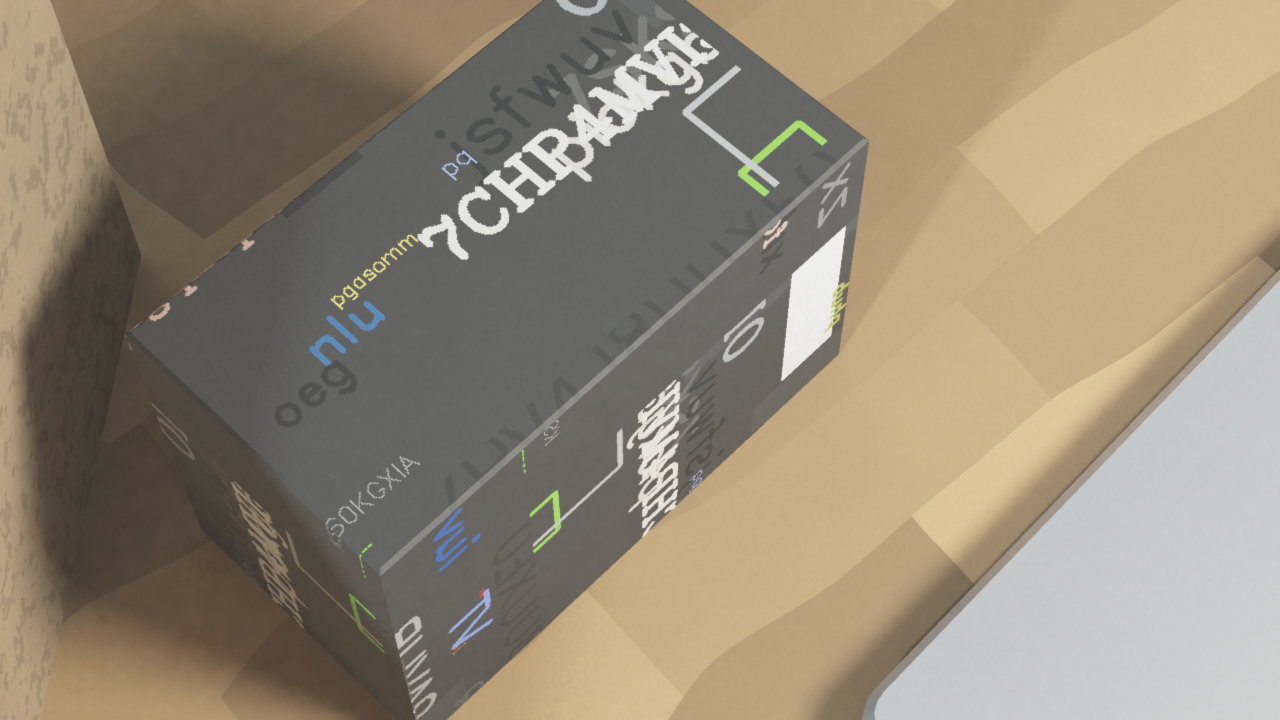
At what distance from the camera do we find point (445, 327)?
40.3cm

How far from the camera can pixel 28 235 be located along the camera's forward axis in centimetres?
42.5

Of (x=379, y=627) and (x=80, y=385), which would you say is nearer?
(x=379, y=627)

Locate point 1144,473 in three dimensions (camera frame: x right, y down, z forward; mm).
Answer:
(100, 23, 465)

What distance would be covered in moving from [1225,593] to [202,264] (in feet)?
0.733

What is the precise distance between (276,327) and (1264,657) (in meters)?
0.197

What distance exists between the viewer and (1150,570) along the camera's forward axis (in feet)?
1.491

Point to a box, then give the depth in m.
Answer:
[508,336], 0.402 m

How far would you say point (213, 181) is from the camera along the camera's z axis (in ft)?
1.687

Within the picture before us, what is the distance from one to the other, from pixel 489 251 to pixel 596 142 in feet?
0.097

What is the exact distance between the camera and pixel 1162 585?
0.453m

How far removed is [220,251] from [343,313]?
0.109 meters

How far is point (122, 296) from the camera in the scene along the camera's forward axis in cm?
49.2

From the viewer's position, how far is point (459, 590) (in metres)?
0.412

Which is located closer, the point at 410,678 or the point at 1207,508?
the point at 410,678

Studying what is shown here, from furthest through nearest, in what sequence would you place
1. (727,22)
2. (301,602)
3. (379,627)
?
(727,22)
(301,602)
(379,627)

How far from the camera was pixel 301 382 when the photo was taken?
1.305 ft

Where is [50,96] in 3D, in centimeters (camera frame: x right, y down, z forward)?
(-10.9, -4.9, 43.2)
